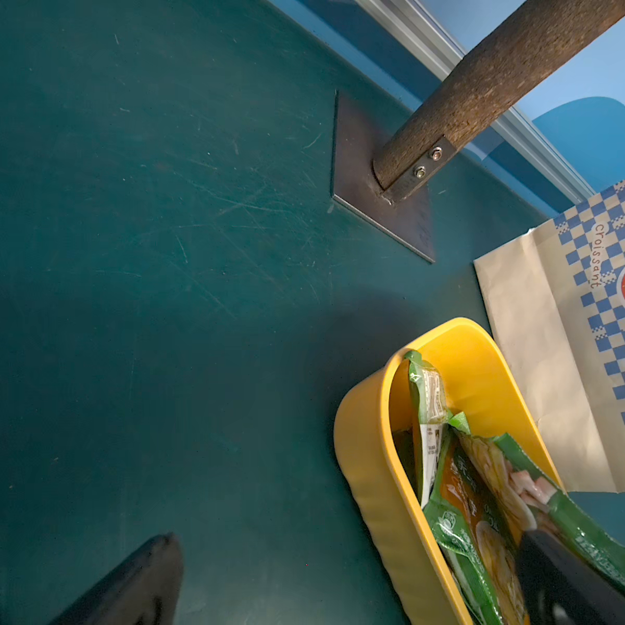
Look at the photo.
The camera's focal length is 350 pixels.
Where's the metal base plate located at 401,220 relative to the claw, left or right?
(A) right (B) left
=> (A)
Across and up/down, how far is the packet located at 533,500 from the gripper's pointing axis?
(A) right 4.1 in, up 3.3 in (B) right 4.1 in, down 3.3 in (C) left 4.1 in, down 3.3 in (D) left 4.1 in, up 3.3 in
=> (B)
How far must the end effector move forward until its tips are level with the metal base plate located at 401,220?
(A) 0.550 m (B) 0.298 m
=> (B)
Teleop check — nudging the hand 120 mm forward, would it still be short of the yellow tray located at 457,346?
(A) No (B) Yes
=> (B)
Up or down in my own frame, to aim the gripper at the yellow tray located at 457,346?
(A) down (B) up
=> (A)
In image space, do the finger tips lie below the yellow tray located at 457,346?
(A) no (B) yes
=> (B)
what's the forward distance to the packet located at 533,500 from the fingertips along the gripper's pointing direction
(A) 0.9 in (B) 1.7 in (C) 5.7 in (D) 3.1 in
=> (D)
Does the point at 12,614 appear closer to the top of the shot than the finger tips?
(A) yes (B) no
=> (B)
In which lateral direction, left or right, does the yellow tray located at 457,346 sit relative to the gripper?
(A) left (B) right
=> (B)
